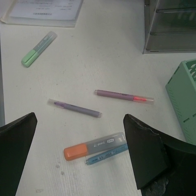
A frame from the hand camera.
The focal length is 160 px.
The gripper must shift which way to line up with the purple pen near x=74, y=108, left or right? Answer in JSON.
=> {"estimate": "left"}
How far away along the pointing direction is the blue pen near x=106, y=154 from the gripper fingertips (inches)? Answer in JSON.
=> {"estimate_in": 1.0}
Sideways distance, fingertips to the blue pen near x=106, y=154 (inches)? Answer in JSON. Count right as positive.
=> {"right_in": 1.7}
